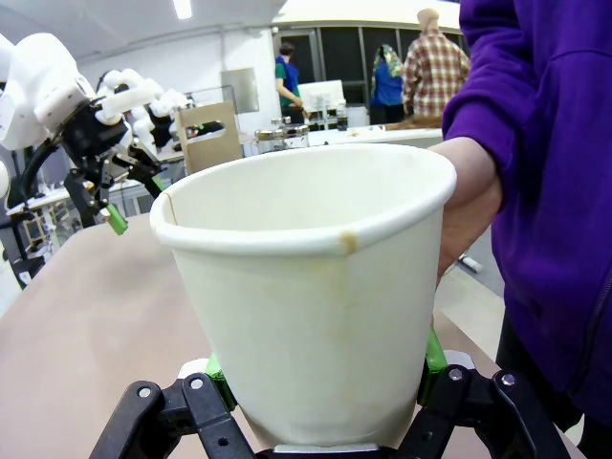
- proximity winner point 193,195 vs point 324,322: point 324,322
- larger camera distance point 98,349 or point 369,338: point 98,349
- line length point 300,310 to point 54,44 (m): 0.544
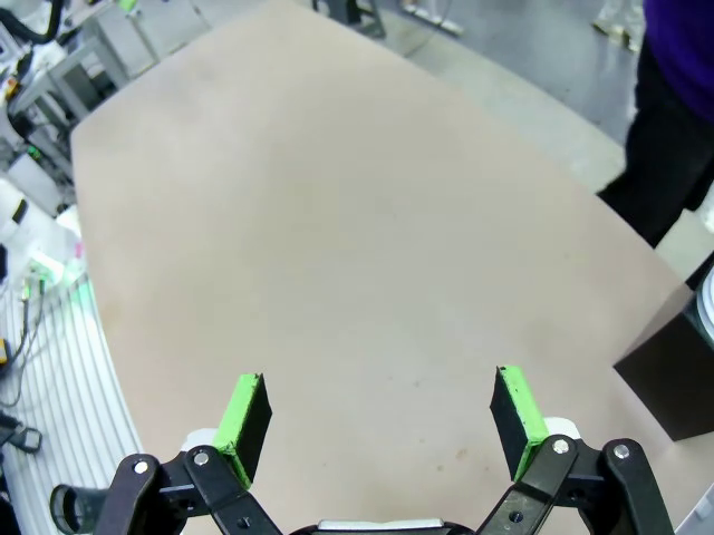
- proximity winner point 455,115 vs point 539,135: point 455,115
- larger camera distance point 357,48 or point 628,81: point 628,81
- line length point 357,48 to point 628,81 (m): 1.951
